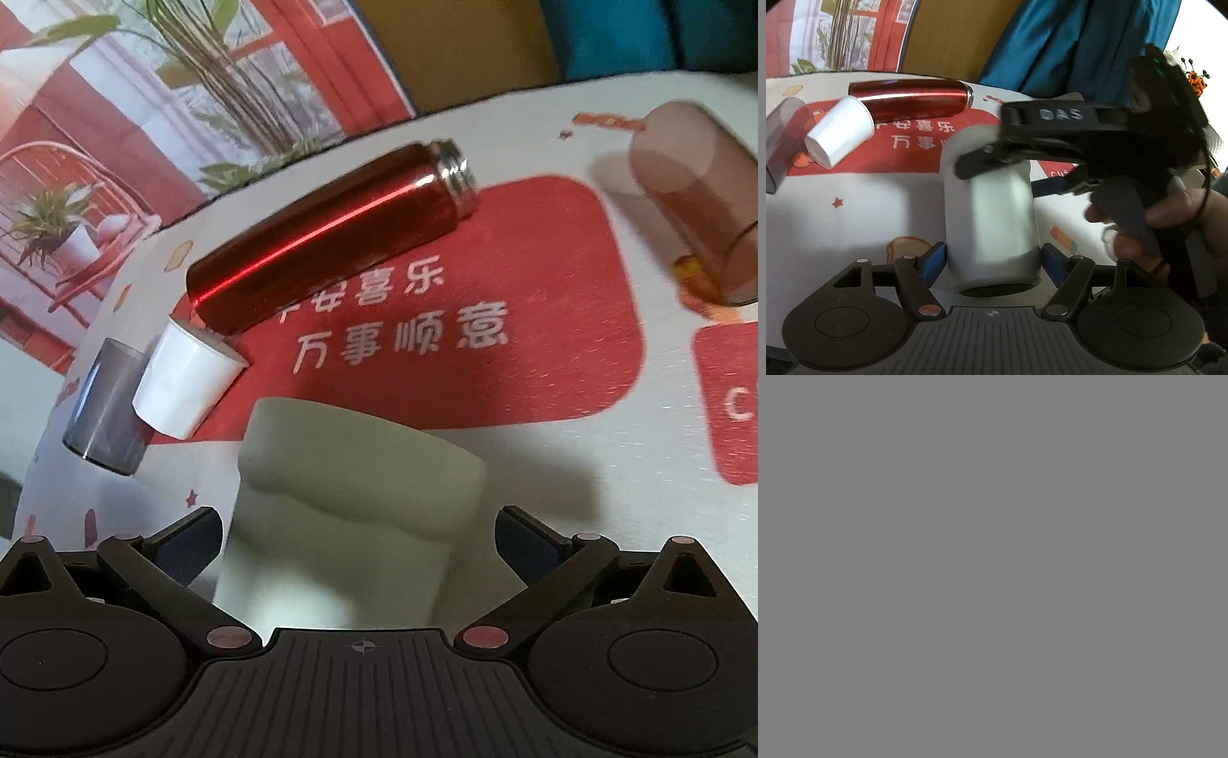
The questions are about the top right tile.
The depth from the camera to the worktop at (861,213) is 17.6 centimeters.
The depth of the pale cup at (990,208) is 13.5 centimeters.
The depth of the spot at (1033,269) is 13.0 centimeters.
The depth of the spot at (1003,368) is 3.8 centimeters.
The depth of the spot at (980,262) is 12.4 centimeters.
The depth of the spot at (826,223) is 15.2 centimeters.
